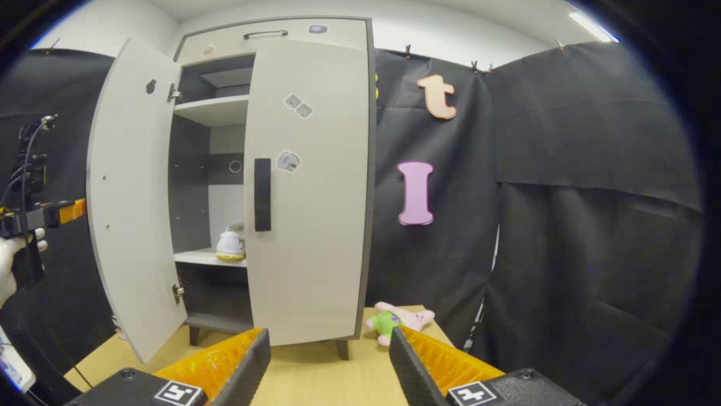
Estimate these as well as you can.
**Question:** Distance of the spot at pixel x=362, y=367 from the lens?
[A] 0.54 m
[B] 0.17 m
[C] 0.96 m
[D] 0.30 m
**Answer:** A

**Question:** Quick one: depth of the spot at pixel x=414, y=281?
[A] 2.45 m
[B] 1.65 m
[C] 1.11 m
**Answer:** C

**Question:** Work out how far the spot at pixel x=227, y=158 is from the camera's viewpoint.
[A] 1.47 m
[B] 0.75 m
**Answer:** B

